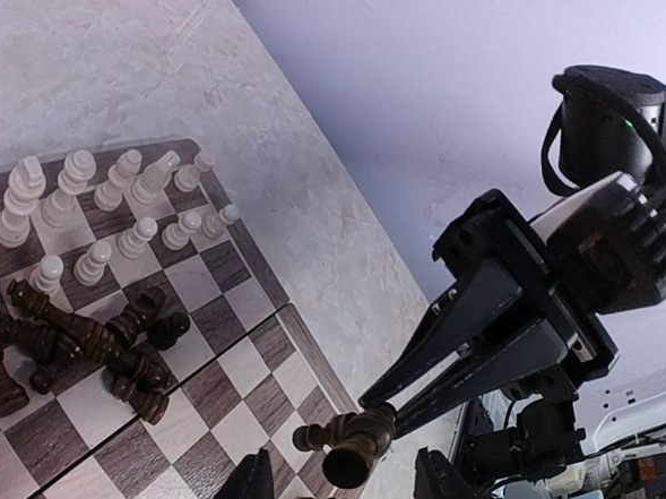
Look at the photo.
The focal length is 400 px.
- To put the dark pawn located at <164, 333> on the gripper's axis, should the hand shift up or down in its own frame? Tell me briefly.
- Move the gripper down.
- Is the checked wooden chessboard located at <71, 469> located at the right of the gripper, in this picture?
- no
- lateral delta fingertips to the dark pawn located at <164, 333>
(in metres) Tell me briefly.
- About 0.087 meters to the left.
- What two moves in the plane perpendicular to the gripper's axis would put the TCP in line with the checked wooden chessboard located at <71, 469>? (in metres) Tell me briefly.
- Go 0.117 meters to the left and 0.047 meters down.
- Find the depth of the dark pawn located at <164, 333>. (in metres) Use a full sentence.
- The camera is 0.184 meters from the dark pawn located at <164, 333>.
